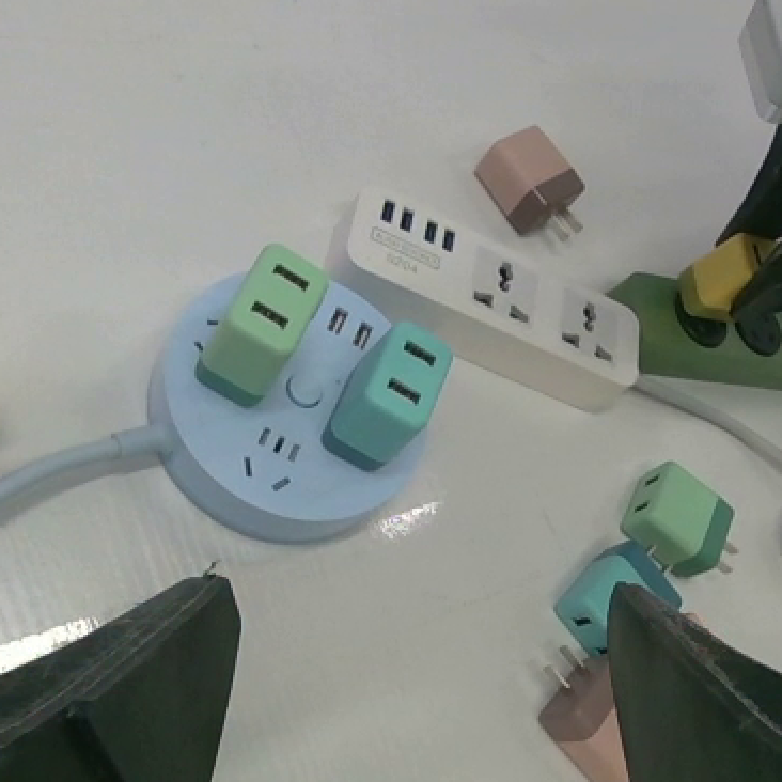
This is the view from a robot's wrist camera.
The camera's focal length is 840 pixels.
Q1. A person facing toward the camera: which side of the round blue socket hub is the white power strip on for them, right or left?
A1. left

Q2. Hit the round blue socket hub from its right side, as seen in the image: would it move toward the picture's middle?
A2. no

